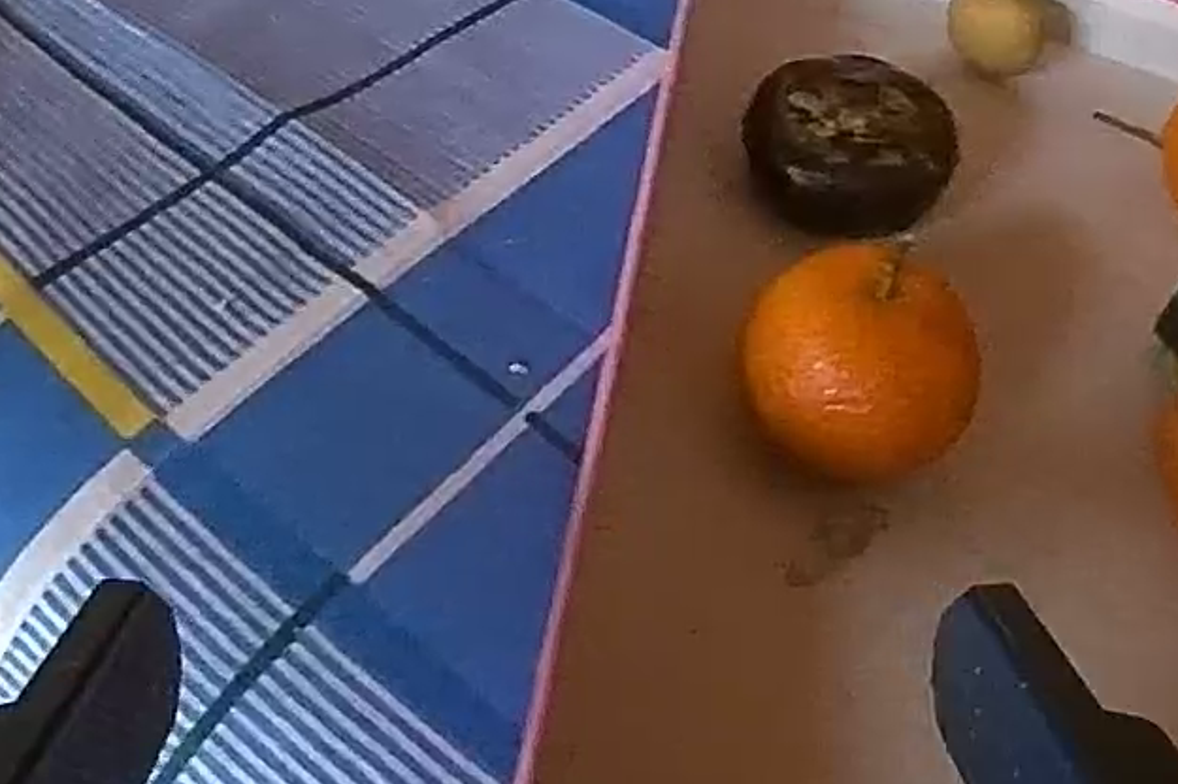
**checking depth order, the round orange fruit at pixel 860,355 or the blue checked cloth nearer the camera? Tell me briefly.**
Closer: the round orange fruit

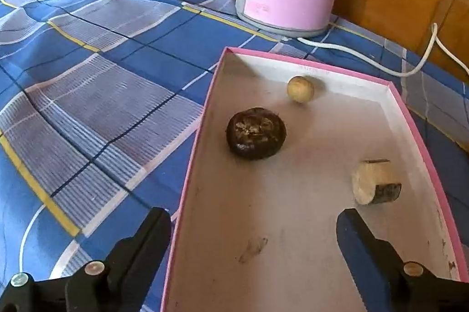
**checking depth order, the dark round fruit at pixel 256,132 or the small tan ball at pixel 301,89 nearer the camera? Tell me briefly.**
Closer: the dark round fruit

